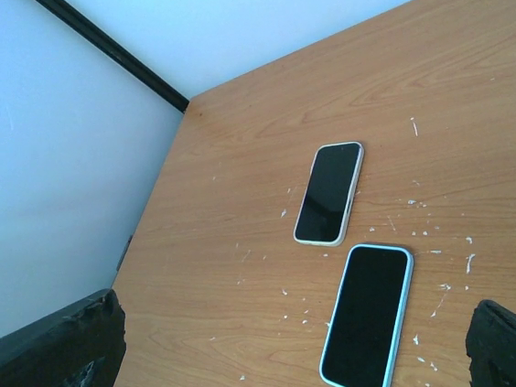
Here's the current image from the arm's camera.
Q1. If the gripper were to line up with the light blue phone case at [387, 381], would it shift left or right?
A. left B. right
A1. B

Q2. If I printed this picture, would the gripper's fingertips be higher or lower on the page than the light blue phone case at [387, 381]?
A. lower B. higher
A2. B

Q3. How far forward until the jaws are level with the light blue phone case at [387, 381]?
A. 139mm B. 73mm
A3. A

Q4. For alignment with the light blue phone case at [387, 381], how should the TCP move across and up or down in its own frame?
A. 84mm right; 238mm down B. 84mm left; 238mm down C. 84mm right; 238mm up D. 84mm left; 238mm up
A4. A

